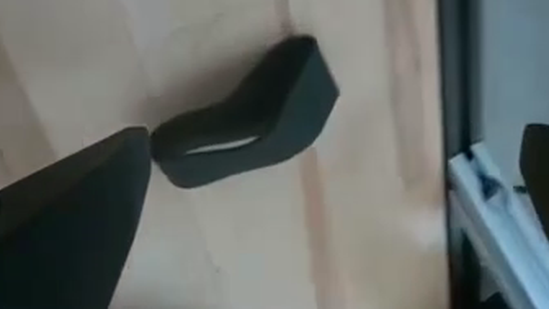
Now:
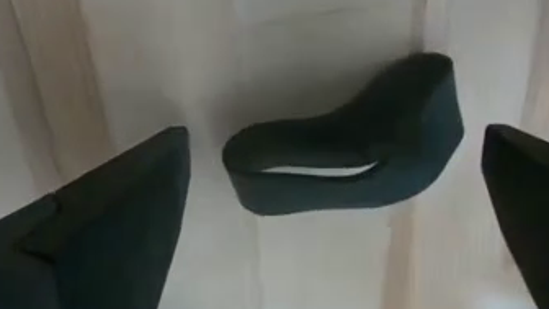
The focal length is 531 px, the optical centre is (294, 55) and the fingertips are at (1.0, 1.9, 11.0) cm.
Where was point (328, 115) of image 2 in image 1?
[224, 101]
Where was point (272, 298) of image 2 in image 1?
[216, 253]
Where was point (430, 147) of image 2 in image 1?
[310, 107]
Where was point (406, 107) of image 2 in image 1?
[284, 85]
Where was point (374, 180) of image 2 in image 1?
[273, 143]
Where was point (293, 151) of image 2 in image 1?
[203, 135]
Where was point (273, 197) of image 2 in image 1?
[195, 172]
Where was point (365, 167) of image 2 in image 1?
[264, 134]
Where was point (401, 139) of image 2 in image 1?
[285, 110]
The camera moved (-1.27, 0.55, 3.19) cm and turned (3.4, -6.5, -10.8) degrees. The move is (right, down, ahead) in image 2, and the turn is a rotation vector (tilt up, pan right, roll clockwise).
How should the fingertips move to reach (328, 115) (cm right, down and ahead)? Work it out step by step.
Match in image 1: (224, 101)
Lens distortion: small
Without the rotation = (224, 101) rotated by (-3.4, 6.5, 10.8) degrees = (274, 124)
Parallax in x = 274 − 328 = -54 px
Pixels from centre = 274 − 294 = -20 px
Depth = (focal length × move right − pixels from centre × move ahead) ÷ parallax = (531 × (-1.27) − (-20) × 3.19) ÷ (-54) = (-674.37 − (-63.8)) ÷ (-54) = -610.57 ÷ (-54) = 11.3 cm
Right of the camera = (x − centre x) × depth ÷ focal length = (328 − 294) × 11.3 ÷ 531 = 0.7 cm
Down from the camera = (y − centre y) × depth ÷ focal length = (115 − 55) × 11.3 ÷ 531 = 1.3 cm
From the fingertips = (right, down, depth) − fingertips = (0.7, 1.3, 11.3) − (1.0, 1.9, 11.0) = (-0.3, -0.6, 0.3) cm
Between the fingers? maybe
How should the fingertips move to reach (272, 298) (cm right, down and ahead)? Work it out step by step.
Match in image 1: (216, 253)
Lens distortion: small
Without the rotation = (216, 253) rotated by (-3.4, 6.5, 10.8) degrees = (236, 274)
Parallax in x = 236 − 272 = -36 px
Pixels from centre = 236 − 294 = -58 px
Depth = (focal length × move right − pixels from centre × move ahead) ÷ parallax = (531 × (-1.27) − (-58) × 3.19) ÷ (-36) = (-674.37 − (-185.02)) ÷ (-36) = -489.35 ÷ (-36) = 13.6 cm
Right of the camera = (x − centre x) × depth ÷ focal length = (272 − 294) × 13.6 ÷ 531 = -0.6 cm
Down from the camera = (y − centre y) × depth ÷ focal length = (298 − 55) × 13.6 ÷ 531 = 6.2 cm
From the fingertips = (right, down, depth) − fingertips = (-0.6, 6.2, 13.6) − (1.0, 1.9, 11.0) = (-1.6, 4.3, 2.6) cm
Between the fingers? no
